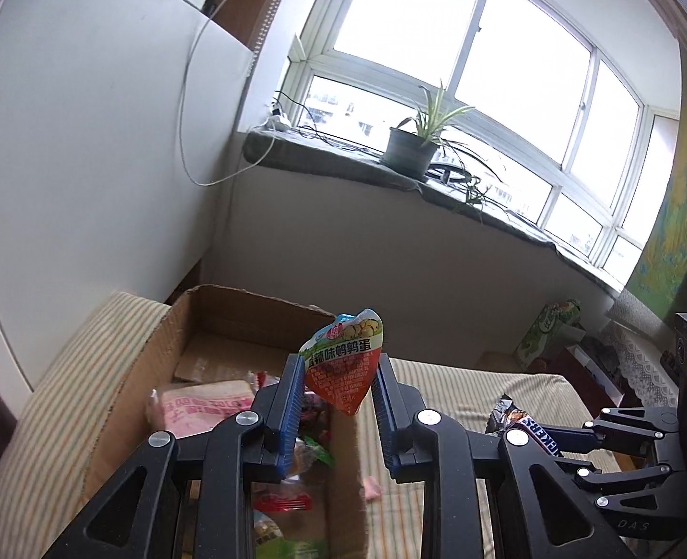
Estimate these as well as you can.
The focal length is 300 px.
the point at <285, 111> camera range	115.6cm.
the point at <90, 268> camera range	24.4cm.
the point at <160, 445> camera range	5.9cm.
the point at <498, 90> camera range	118.2cm.
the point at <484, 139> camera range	129.1cm.
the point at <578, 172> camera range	134.7cm.
